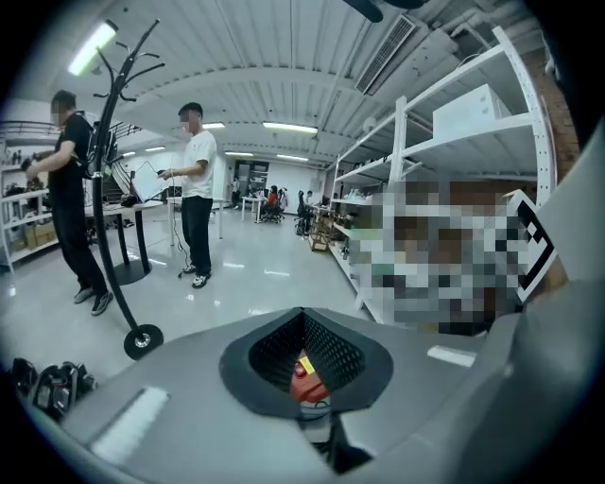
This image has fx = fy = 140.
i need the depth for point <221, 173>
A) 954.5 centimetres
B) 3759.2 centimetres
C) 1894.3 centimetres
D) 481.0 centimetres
D
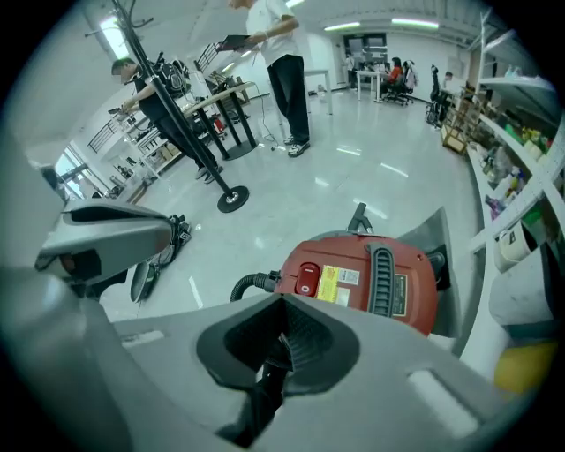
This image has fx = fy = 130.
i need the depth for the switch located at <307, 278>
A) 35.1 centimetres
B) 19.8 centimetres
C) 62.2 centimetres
B
